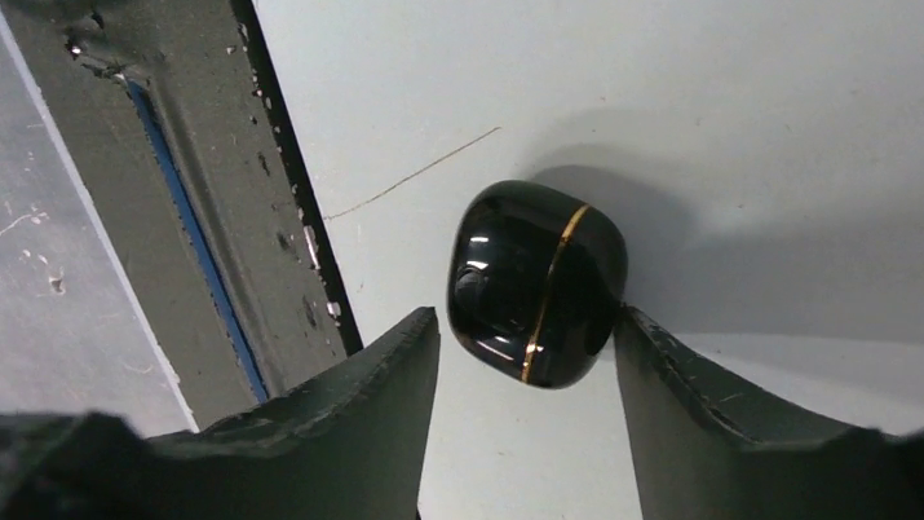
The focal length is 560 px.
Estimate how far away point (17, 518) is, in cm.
3.2
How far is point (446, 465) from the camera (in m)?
0.209
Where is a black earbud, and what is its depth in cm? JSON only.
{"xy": [538, 276], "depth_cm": 12.6}
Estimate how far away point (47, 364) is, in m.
0.326
